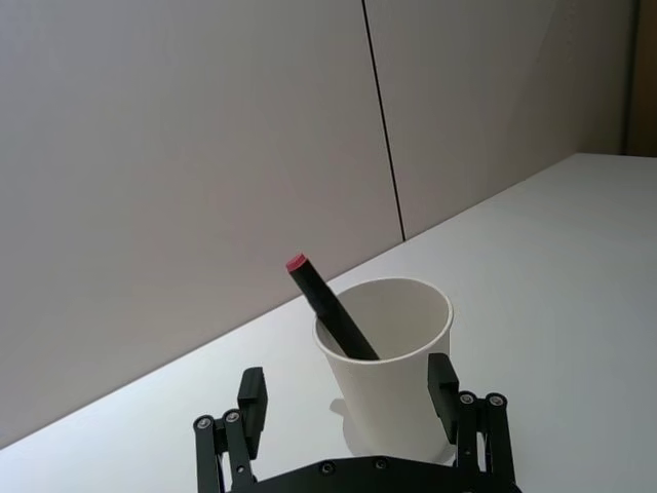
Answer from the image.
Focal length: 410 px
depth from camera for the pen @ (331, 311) around 253 mm
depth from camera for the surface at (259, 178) around 445 mm
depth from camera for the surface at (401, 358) around 212 mm
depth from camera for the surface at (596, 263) around 435 mm
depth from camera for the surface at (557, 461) around 253 mm
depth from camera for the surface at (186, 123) around 392 mm
